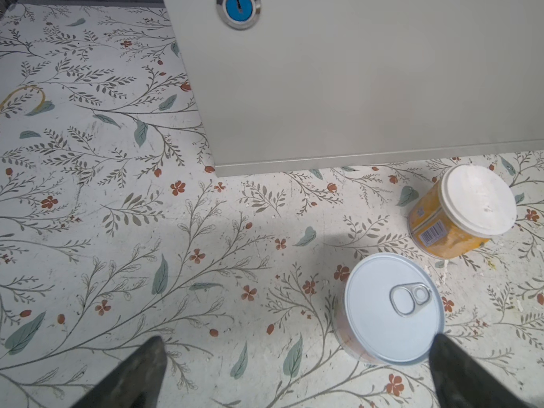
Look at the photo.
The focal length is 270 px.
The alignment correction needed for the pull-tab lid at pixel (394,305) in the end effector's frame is 0.075 meters to the right and 0.069 meters down.
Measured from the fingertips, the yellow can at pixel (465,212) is 0.197 meters away.
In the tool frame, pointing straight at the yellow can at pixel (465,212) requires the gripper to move down.
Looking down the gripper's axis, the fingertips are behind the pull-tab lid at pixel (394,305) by 0.082 meters.
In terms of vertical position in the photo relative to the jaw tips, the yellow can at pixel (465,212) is further up.
